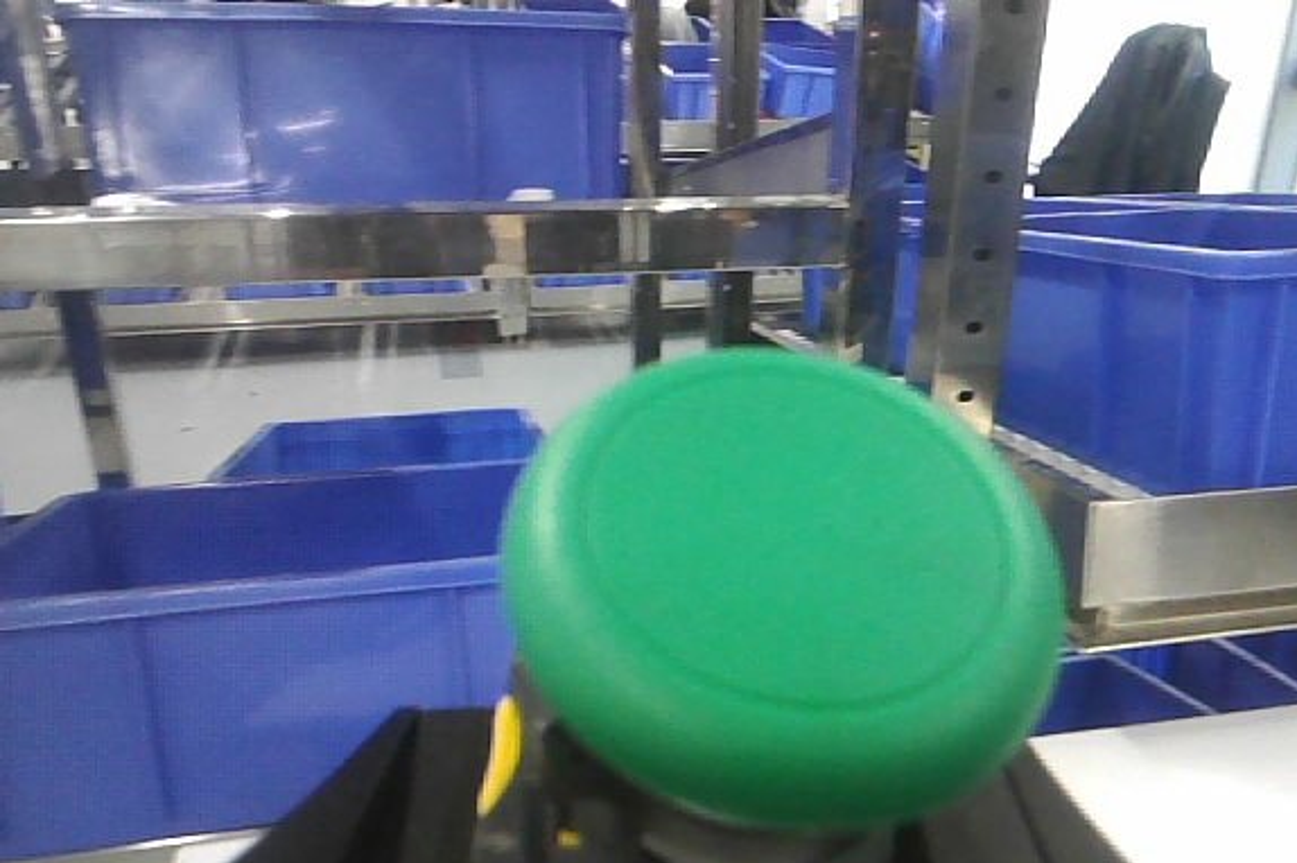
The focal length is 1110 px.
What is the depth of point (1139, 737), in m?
0.756
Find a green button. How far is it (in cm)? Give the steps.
Pixel: (780, 577)
Edge pixels: (506, 536), (1057, 646)
Size in pixels = √((1057 - 506)² + (646 - 536)²) = 562 px
Physical size ≈ 4.0 cm
Distance = focal length × physical size / size in pixels = 1110 × 4.0 / 562 = 7.9 cm
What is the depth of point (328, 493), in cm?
101.0
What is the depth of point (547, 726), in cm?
9.1
